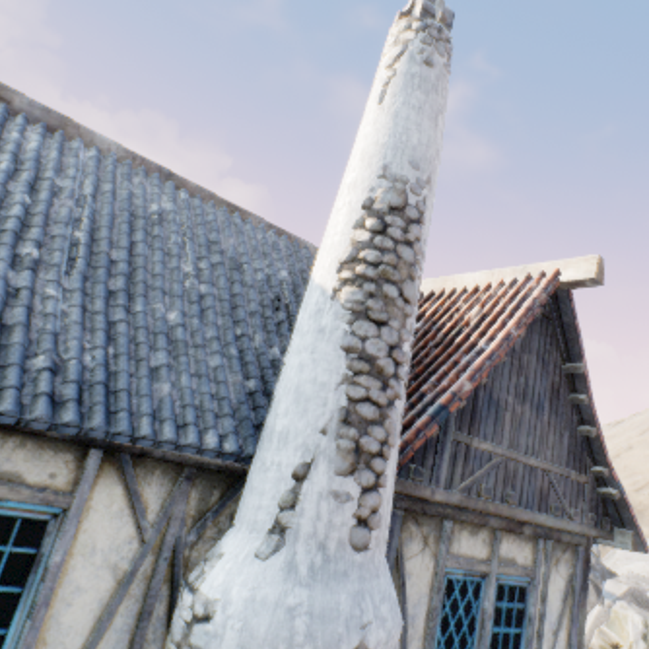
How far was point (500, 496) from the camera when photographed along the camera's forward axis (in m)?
6.78

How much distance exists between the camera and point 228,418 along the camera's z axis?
5.49 metres

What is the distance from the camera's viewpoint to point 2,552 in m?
4.70

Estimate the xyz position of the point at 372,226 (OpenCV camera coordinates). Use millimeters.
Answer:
(445, -894, 5488)

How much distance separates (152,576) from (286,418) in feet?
5.23

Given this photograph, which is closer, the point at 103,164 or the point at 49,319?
the point at 49,319

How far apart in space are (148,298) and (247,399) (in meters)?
1.32

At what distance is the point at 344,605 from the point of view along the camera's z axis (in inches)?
183

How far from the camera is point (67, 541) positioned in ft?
16.1

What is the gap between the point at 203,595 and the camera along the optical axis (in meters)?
4.75

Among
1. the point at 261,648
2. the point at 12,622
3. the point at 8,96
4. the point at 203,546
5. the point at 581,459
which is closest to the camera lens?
the point at 261,648

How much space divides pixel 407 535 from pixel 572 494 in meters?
2.76

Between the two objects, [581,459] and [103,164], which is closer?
[103,164]

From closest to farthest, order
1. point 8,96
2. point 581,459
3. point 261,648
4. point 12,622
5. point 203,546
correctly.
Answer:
point 261,648 < point 12,622 < point 203,546 < point 8,96 < point 581,459

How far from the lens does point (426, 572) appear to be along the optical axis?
6264 mm

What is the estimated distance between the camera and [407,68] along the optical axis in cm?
600

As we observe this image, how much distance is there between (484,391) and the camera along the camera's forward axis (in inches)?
265

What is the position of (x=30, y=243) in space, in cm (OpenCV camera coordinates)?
(-241, -70, 547)

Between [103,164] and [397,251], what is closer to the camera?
[397,251]

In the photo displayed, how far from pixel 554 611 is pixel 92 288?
6.37 meters

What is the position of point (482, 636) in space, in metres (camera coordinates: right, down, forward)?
(1.69, 3.22, 6.68)

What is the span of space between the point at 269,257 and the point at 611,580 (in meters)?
32.0

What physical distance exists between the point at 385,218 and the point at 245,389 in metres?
2.06
